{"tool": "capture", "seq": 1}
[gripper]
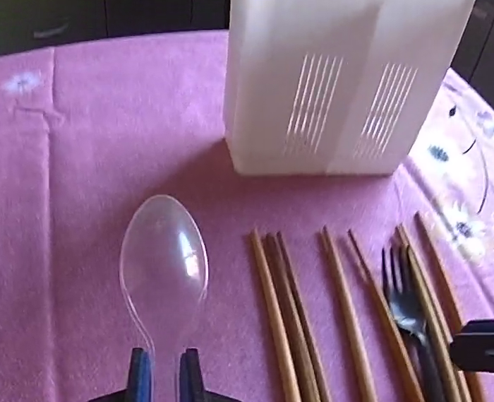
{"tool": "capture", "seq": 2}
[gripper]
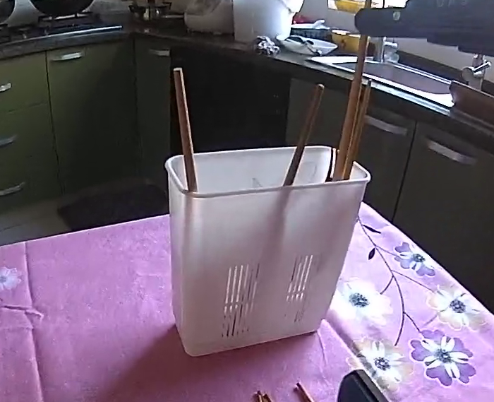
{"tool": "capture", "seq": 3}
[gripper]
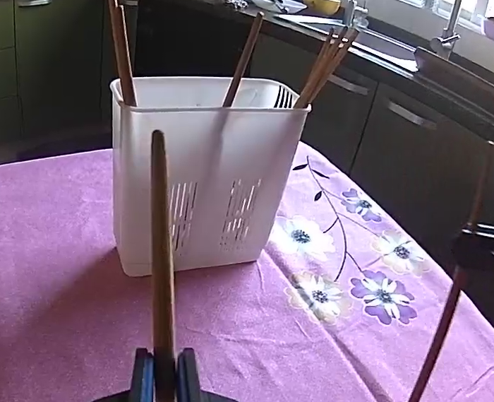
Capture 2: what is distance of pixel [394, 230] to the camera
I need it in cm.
around 56.9 centimeters
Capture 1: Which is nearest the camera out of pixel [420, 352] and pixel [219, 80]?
pixel [420, 352]
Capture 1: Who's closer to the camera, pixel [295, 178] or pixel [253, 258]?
pixel [253, 258]
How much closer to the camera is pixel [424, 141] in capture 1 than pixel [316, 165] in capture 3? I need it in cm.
23.9 centimeters
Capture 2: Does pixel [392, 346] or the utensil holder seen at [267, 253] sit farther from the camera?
pixel [392, 346]
